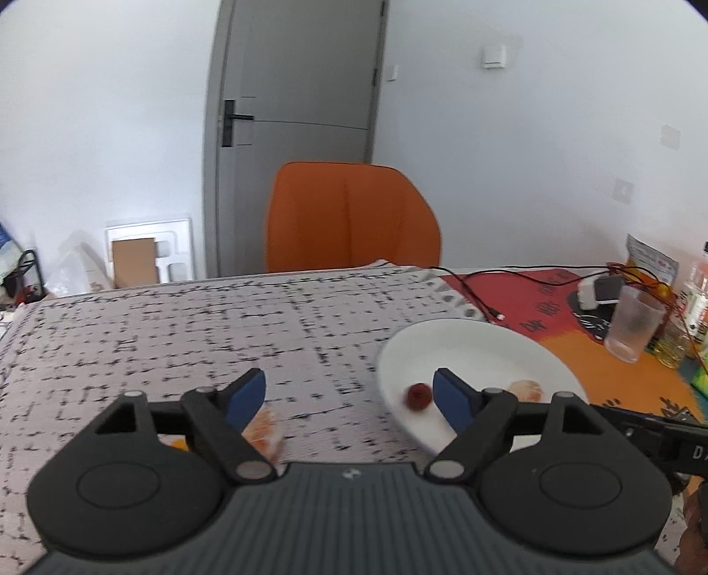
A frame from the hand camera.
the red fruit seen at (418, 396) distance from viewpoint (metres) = 0.26
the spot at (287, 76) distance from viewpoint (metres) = 1.33
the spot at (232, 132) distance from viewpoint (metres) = 1.35
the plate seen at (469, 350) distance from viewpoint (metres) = 0.33
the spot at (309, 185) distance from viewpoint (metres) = 0.71
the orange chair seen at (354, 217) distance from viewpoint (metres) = 0.81
